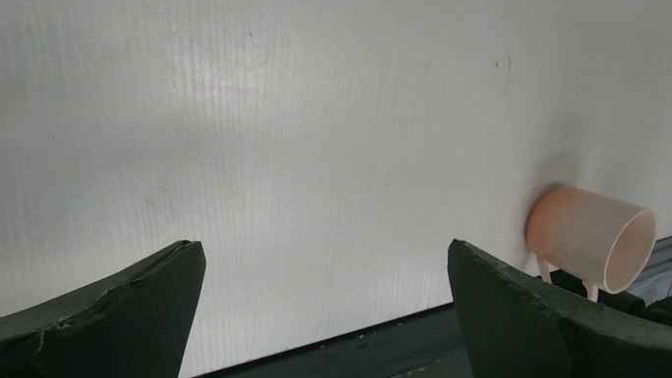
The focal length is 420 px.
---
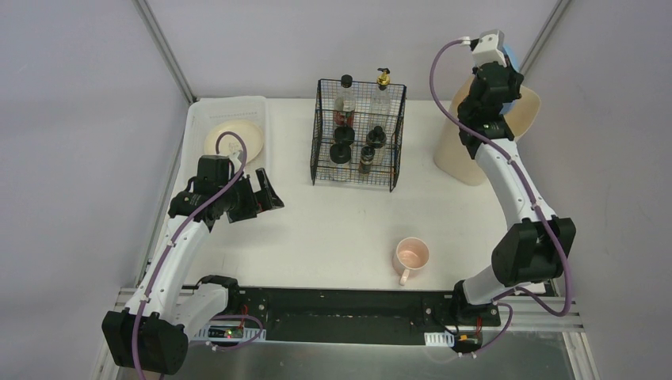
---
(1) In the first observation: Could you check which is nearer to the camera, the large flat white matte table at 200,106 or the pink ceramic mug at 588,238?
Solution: large flat white matte table
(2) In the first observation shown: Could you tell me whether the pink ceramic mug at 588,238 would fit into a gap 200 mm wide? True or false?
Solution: True.
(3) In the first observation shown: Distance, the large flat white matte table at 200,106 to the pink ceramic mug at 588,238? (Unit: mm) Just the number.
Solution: 366
